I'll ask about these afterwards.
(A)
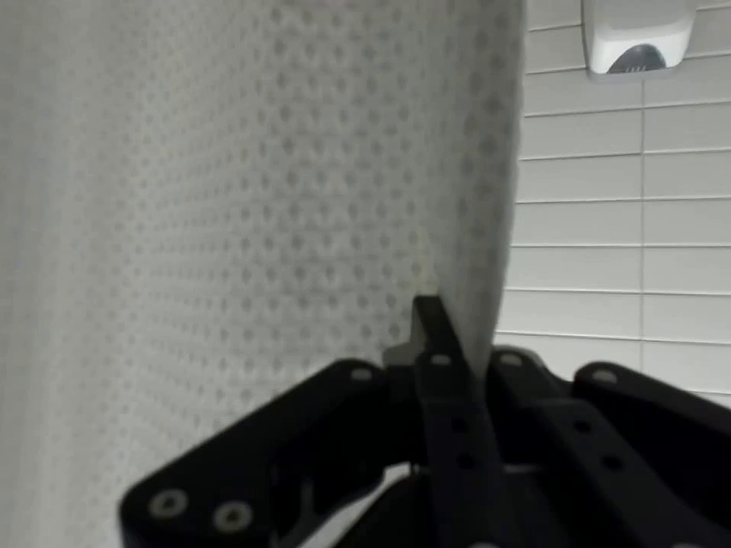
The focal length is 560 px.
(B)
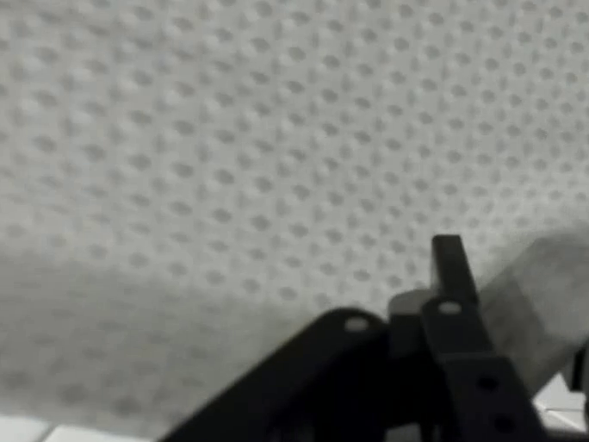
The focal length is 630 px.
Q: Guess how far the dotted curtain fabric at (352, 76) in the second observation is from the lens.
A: 205 mm
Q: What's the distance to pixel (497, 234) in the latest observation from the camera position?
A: 210 mm
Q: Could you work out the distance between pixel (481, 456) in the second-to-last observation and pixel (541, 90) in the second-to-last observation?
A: 1005 mm
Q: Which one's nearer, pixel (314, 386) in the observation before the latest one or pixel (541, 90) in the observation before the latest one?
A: pixel (314, 386) in the observation before the latest one
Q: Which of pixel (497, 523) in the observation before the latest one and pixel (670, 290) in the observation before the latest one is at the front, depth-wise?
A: pixel (497, 523) in the observation before the latest one
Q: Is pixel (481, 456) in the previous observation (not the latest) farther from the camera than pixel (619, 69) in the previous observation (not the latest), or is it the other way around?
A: pixel (619, 69) in the previous observation (not the latest)
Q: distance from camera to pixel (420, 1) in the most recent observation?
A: 206 mm
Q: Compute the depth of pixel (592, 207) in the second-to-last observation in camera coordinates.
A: 966 mm
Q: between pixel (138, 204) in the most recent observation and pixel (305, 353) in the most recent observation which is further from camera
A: pixel (138, 204) in the most recent observation
